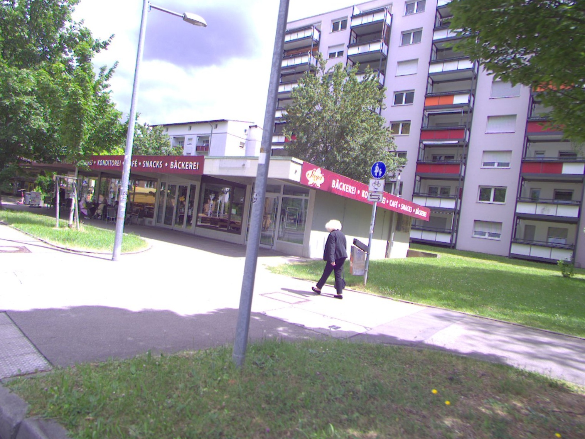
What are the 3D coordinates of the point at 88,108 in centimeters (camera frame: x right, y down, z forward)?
(-724, -376, 1350)

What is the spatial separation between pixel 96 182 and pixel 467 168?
3071 centimetres

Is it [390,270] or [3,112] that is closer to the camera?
[390,270]

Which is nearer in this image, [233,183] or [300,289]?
[300,289]

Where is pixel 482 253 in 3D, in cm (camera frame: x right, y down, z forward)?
(1474, 253, 2956)

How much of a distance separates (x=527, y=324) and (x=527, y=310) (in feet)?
3.89

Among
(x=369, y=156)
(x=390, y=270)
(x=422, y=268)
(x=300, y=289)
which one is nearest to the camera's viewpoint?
(x=300, y=289)

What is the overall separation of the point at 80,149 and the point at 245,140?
57.5 metres

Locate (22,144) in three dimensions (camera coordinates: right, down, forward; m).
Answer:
(-15.29, -4.08, 21.51)

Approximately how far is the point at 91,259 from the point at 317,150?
23.1 metres

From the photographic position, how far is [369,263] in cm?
1521

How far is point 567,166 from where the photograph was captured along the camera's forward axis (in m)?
25.5

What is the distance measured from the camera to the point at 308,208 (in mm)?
15469

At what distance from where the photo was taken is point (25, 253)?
8511 millimetres

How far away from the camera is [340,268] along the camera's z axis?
7.81m

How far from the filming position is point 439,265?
17024 millimetres

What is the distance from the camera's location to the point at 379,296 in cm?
862

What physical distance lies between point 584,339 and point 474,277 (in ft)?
26.1

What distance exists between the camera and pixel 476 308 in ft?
26.5

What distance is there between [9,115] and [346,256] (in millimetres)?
18979

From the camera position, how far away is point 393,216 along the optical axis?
69.6 feet

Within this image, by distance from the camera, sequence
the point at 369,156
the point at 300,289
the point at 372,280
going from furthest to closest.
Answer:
the point at 369,156 > the point at 372,280 > the point at 300,289

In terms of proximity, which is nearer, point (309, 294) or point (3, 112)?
point (309, 294)
